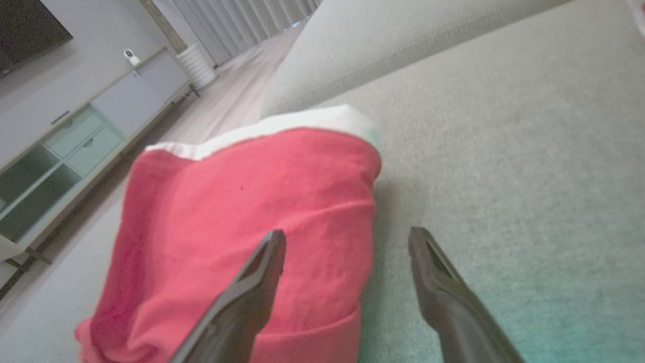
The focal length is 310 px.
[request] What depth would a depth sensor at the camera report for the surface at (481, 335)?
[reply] 6.1 centimetres
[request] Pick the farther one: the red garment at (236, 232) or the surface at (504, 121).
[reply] the surface at (504, 121)
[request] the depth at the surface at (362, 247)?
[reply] 12.7 centimetres
